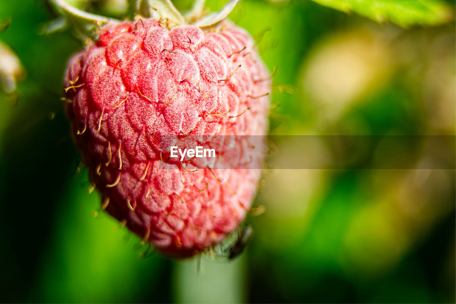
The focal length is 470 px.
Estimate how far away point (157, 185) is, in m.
0.04
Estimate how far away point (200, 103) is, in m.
0.04
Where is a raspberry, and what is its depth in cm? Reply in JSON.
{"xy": [168, 104], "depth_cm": 3.9}
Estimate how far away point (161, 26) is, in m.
0.04
